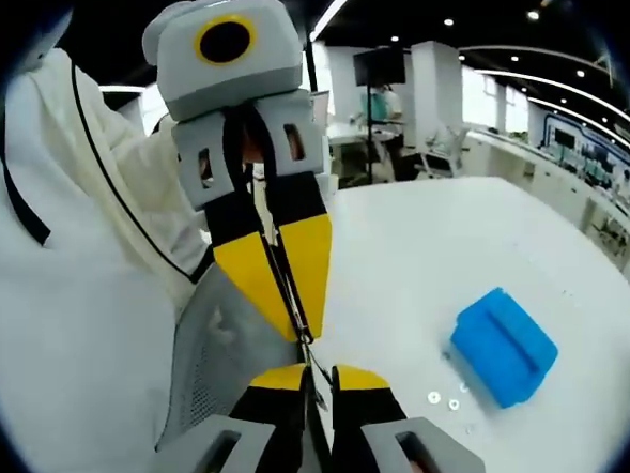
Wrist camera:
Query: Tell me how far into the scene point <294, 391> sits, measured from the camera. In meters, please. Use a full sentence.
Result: The camera is separated from point <294, 391> by 0.071 m.
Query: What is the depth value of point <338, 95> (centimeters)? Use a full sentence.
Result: From the viewpoint of this photo, point <338, 95> is 376.6 cm away.
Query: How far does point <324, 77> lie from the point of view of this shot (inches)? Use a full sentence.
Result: The range from the camera to point <324, 77> is 139.0 in.
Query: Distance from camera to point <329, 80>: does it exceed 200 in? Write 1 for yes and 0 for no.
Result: 0
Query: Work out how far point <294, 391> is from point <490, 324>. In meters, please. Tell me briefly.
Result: Straight-line distance, point <294, 391> to point <490, 324>: 0.368 m.
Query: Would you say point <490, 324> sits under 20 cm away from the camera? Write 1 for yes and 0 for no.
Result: 0
